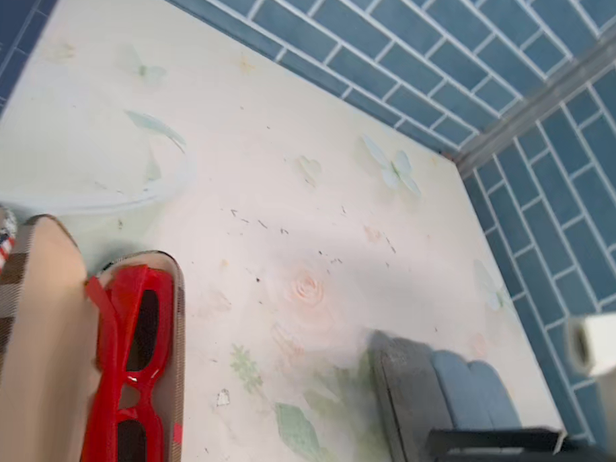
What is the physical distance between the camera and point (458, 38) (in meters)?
0.672

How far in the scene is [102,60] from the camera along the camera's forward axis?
39.0 centimetres

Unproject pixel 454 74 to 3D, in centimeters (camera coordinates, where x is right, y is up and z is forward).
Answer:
(22.1, 21.7, 72.6)

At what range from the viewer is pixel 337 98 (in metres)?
0.658

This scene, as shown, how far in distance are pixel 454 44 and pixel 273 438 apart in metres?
0.579

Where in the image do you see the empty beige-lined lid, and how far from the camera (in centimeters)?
(15,444), 18.4 centimeters

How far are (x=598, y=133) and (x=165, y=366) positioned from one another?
0.744 meters

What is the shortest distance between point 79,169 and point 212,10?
1.026 ft

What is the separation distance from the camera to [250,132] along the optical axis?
0.481 meters

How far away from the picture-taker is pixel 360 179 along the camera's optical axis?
1.922 feet

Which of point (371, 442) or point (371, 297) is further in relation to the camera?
point (371, 297)

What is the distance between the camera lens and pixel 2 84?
1.002ft

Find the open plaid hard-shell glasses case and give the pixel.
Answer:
(63, 339)

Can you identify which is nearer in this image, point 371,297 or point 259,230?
point 259,230

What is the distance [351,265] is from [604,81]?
542 mm

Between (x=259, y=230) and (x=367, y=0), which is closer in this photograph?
(x=259, y=230)

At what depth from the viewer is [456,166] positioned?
2.869 ft

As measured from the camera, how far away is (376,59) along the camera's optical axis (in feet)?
2.189

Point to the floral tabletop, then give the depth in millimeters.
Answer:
[288, 282], 403 millimeters

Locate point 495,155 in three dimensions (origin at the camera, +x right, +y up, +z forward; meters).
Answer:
(0.334, 0.121, 0.845)
